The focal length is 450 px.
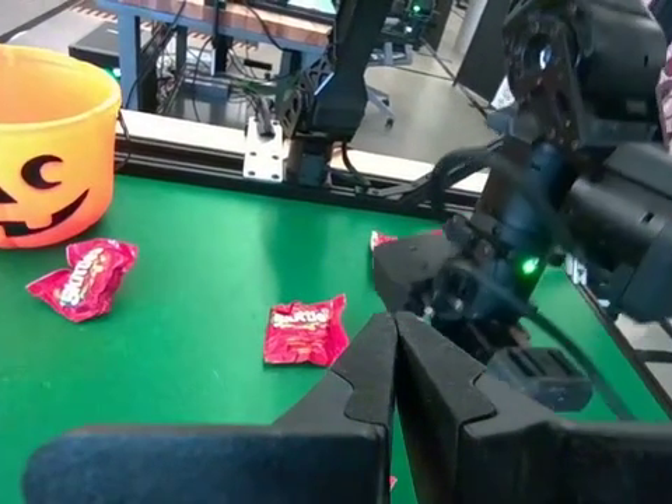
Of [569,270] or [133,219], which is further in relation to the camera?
[569,270]

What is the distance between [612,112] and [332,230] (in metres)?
0.363

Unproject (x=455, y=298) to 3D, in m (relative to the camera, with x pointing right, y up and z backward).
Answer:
(0.074, -0.029, -0.275)

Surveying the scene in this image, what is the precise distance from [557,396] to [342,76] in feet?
1.268

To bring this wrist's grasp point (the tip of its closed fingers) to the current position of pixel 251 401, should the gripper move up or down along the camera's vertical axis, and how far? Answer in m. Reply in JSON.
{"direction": "down", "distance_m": 0.096}

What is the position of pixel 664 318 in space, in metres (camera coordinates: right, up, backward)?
(0.162, -0.033, -0.214)

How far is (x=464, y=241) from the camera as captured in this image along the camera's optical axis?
0.290m

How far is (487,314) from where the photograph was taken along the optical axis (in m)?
0.284

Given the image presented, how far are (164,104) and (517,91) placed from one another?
7.279ft

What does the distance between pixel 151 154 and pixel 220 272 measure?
0.233 meters

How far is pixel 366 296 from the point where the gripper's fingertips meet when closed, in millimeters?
372

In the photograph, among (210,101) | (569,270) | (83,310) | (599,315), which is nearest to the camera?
(83,310)

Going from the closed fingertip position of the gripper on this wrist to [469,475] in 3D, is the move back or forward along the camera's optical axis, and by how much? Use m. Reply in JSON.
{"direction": "back", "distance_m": 0.053}

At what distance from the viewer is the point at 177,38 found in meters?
2.452

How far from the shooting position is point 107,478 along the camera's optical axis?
0.120 ft

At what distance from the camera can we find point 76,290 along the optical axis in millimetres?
378

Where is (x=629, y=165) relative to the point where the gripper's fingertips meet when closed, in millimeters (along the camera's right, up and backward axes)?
(130, 63, -108)

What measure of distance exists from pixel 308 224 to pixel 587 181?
37.0 cm

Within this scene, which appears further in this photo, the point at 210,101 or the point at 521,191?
the point at 210,101

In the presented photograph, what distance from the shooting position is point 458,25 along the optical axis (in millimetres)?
4494

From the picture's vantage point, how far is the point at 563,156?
240 millimetres

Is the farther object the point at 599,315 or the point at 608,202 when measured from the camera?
the point at 599,315

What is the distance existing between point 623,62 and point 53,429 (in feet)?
1.332

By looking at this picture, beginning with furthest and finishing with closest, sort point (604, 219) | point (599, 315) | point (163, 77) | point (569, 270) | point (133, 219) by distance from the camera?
point (163, 77)
point (569, 270)
point (599, 315)
point (133, 219)
point (604, 219)

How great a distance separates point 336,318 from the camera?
16.35 inches

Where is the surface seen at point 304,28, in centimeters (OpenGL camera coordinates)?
(-9.9, 70.8, -144.4)

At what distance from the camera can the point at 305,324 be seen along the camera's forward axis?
0.411 metres
